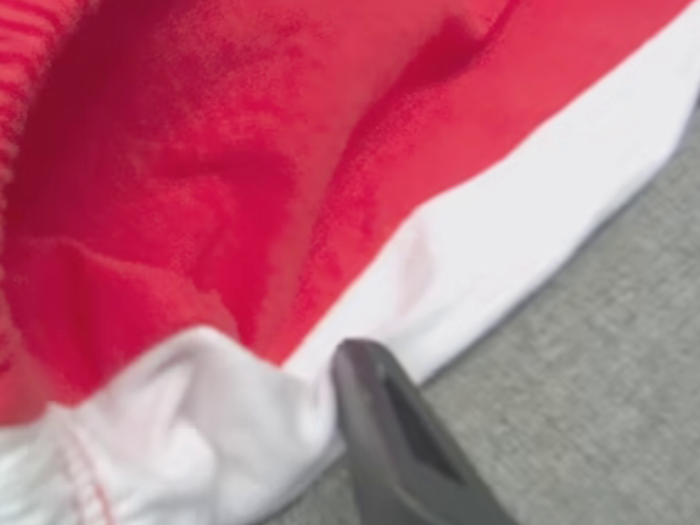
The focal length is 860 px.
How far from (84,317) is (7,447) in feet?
0.08

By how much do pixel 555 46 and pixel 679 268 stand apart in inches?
1.57

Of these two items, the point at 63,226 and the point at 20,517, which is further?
the point at 63,226

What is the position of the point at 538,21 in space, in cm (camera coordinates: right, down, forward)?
(3.0, -3.9, 14.7)

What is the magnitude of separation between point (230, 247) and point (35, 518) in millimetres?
45

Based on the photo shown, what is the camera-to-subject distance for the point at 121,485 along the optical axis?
8.5cm

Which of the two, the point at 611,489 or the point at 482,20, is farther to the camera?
the point at 482,20

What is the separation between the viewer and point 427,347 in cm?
11.3

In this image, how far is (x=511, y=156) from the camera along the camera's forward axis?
129mm

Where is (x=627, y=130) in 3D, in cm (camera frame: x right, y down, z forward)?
(4.0, -1.9, 13.5)

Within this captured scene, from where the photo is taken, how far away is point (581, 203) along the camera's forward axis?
0.13 m

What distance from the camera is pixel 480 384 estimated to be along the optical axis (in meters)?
0.12

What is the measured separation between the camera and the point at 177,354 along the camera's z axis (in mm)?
94

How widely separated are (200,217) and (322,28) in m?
0.03

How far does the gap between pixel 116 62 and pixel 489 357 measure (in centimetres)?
6.4

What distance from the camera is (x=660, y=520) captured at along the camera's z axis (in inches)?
4.24

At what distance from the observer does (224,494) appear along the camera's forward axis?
9.5 cm

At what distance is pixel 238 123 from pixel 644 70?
0.214 feet

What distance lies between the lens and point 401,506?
8.2 centimetres

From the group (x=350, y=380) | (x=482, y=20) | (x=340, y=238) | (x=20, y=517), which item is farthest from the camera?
(x=482, y=20)

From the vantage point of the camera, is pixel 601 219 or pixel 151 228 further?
pixel 601 219

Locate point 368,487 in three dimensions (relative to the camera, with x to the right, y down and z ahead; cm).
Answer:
(0.2, 2.3, 8.8)

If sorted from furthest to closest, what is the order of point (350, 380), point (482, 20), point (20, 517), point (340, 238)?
point (482, 20), point (340, 238), point (350, 380), point (20, 517)
